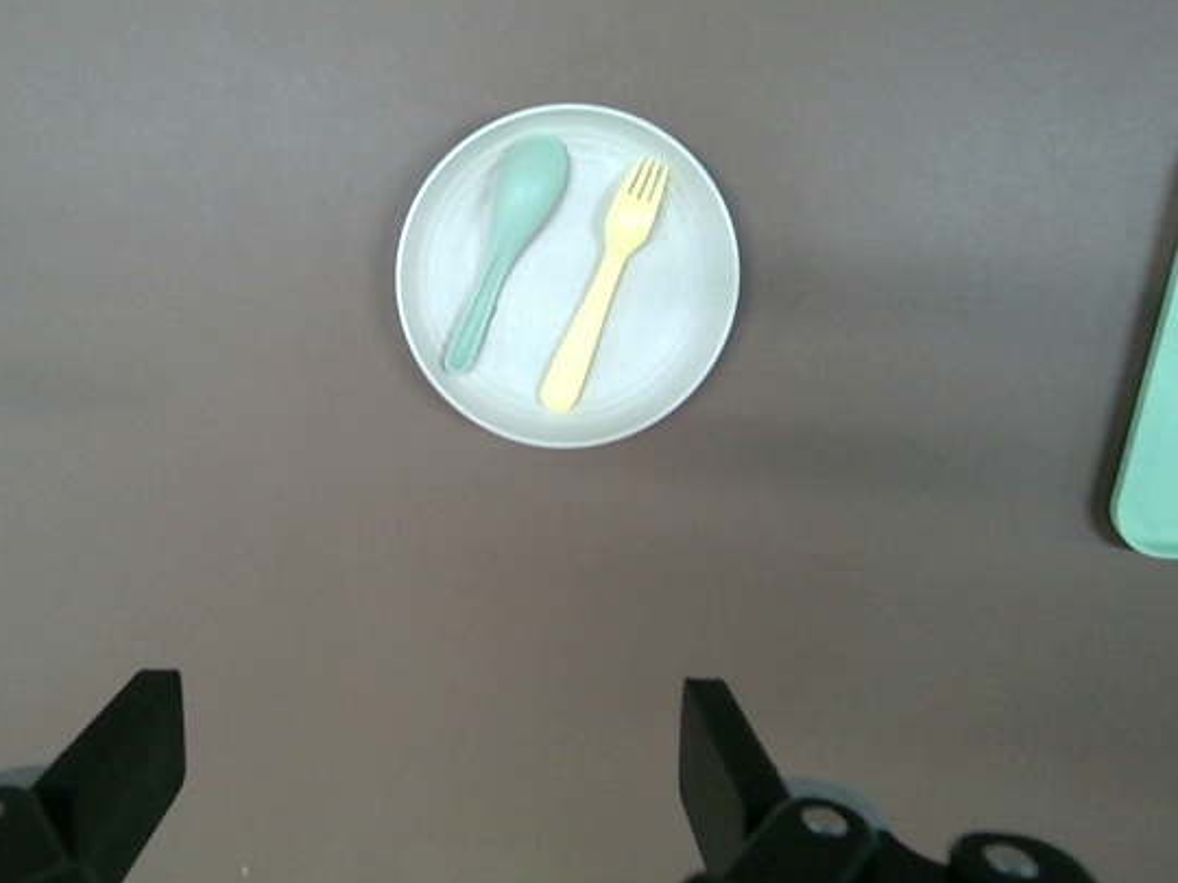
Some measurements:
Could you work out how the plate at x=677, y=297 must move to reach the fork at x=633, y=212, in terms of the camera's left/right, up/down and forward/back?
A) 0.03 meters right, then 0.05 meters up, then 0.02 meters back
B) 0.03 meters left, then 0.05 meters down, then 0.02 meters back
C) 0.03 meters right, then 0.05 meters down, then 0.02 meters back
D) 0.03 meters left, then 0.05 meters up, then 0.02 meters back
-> D
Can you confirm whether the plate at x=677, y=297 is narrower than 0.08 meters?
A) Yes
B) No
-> B
